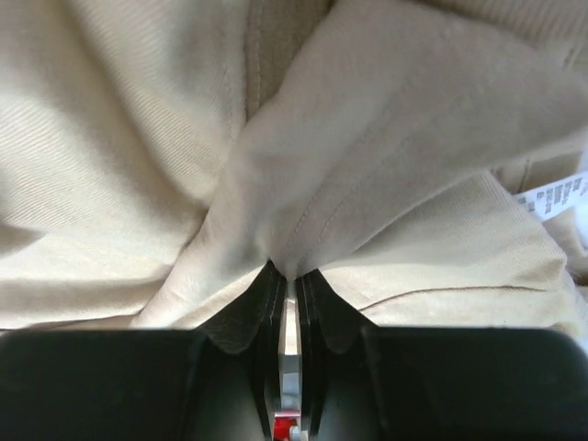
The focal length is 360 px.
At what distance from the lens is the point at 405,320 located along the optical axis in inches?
8.11

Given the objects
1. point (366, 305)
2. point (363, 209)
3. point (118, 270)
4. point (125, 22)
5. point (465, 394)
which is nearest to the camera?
point (465, 394)

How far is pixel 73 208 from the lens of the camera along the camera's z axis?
117mm

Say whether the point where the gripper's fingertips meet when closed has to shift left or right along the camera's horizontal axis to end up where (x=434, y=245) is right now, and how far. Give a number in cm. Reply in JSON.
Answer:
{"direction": "right", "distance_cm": 5.9}

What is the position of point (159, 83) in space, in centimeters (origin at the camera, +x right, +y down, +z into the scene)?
(-3.2, -3.2, 8.5)

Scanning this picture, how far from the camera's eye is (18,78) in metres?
0.078

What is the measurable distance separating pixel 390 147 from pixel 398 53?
0.090 feet

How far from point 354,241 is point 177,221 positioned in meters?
0.063

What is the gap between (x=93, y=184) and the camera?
0.350 ft

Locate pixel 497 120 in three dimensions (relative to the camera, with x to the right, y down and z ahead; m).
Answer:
(0.052, -0.025, 0.091)

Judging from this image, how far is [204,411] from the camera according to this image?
0.037 metres

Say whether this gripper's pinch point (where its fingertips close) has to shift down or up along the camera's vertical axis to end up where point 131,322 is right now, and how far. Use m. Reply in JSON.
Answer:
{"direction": "down", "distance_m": 0.044}

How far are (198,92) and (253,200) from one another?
0.038 m

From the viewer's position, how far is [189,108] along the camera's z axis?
93 mm

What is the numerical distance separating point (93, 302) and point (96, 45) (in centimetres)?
15.7

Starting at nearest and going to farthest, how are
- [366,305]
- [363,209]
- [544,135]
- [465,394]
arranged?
[465,394] → [544,135] → [363,209] → [366,305]

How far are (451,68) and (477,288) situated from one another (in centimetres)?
13.3

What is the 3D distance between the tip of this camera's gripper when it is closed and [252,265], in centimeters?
1.5

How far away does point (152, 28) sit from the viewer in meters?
0.074

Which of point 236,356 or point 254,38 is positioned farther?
point 254,38

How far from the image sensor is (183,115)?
9.5 cm

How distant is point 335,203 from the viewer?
115 mm

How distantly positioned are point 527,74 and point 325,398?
0.270ft

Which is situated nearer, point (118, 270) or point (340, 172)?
point (340, 172)

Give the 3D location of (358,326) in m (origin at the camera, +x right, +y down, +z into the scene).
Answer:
(0.015, 0.024, 0.079)

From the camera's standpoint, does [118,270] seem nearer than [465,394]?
No

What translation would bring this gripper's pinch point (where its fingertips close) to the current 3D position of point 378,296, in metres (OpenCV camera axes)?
(0.049, 0.022, 0.043)
